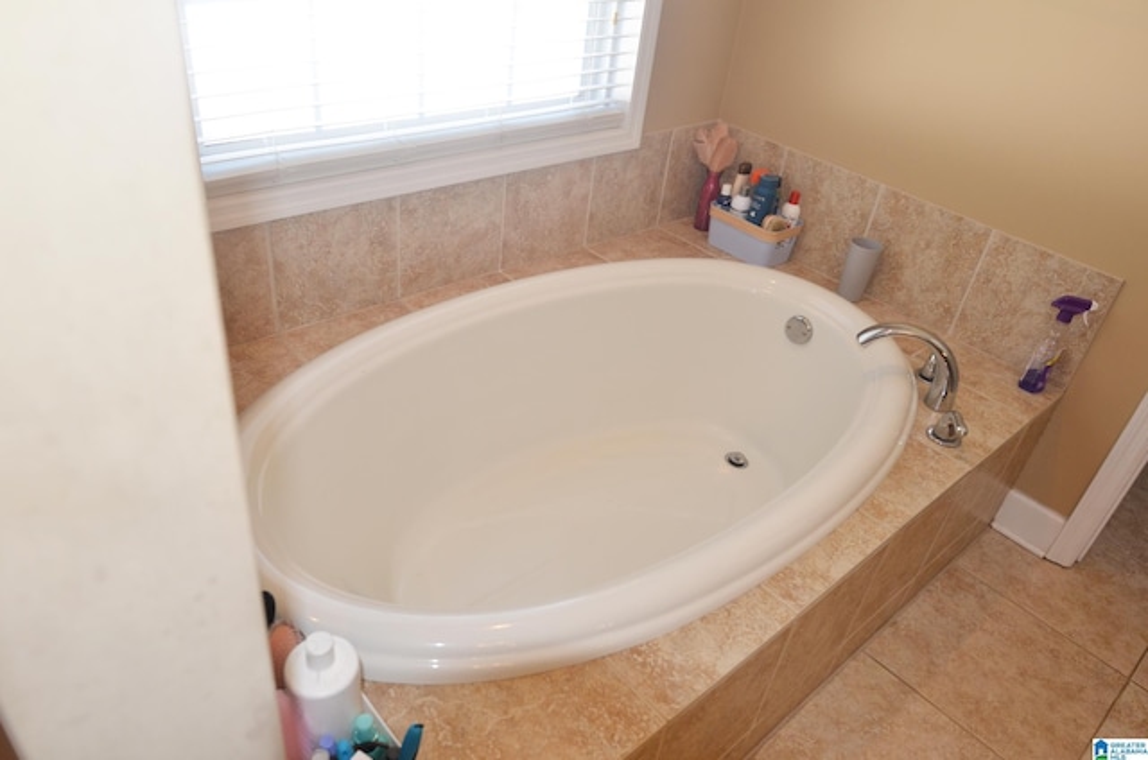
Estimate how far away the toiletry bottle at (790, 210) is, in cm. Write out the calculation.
Edges: (791, 190), (790, 227)
Physical size: about 9.8 cm
Apparent size = sqrt((791 - 790)^2 + (227 - 190)^2) = 37 px
Focal length: about 810 px
Distance from the camera = focal length * physical size / apparent size = 810 * 9.8 / 37 = 214.5 cm
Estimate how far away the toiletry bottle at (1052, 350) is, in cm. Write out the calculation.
Edges: (1080, 296), (1024, 391)
Physical size: about 25.2 cm
Apparent size = sqrt((1080 - 1024)^2 + (391 - 296)^2) = 110 px
Distance from the camera = focal length * physical size / apparent size = 810 * 25.2 / 110 = 185.6 cm
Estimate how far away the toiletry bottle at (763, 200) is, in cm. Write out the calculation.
Edges: (769, 174), (759, 226)
Physical size: about 14.2 cm
Apparent size = sqrt((769 - 759)^2 + (226 - 174)^2) = 53 px
Distance from the camera = focal length * physical size / apparent size = 810 * 14.2 / 53 = 217.0 cm
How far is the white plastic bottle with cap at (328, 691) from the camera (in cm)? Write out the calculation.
Edges: (323, 631), (323, 736)
Physical size: about 12.0 cm
Apparent size = 736 - 631 = 105 px
Distance from the camera = focal length * physical size / apparent size = 810 * 12.0 / 105 = 92.6 cm
